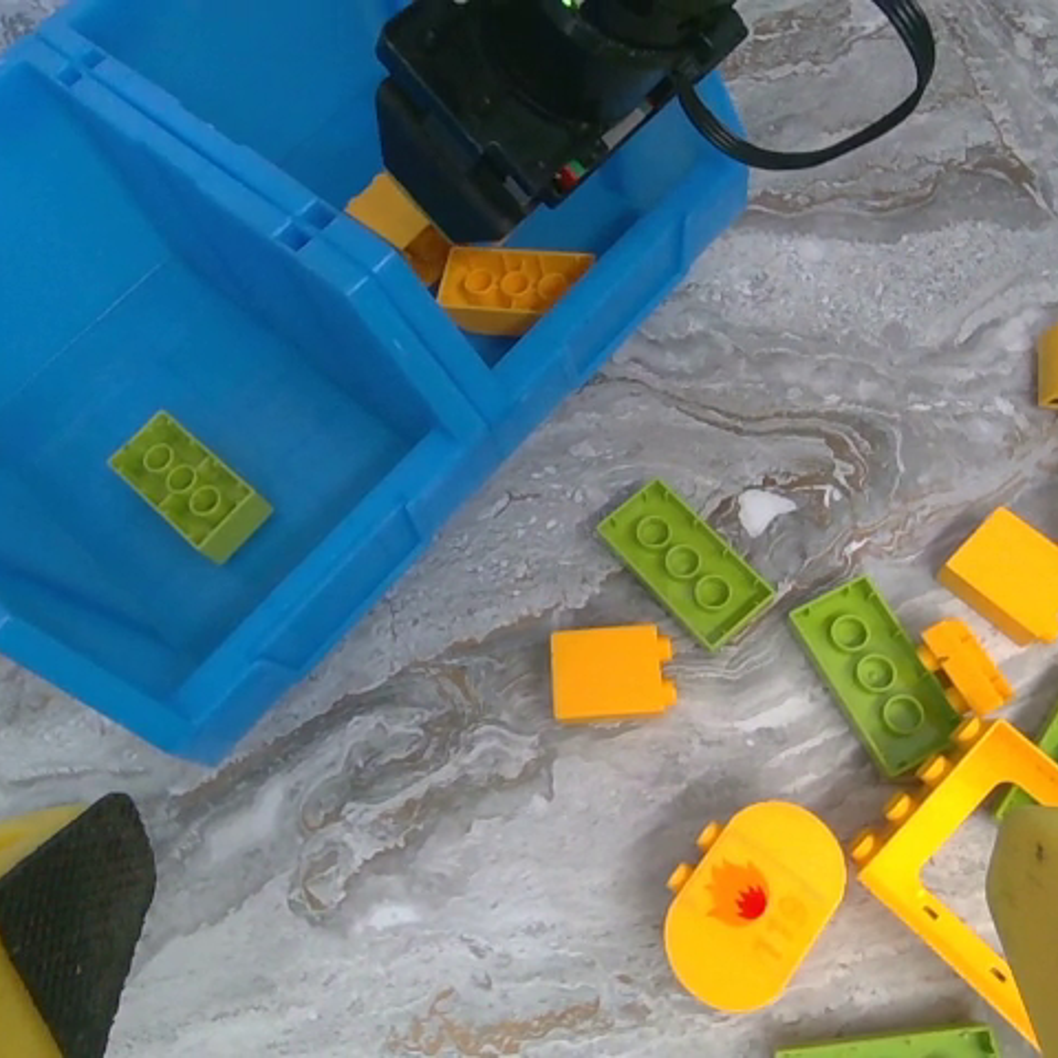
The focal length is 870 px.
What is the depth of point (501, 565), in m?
0.344
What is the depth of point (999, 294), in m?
0.358
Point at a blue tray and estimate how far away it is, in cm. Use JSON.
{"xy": [31, 289], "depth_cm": 38.3}
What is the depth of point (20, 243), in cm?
36.6
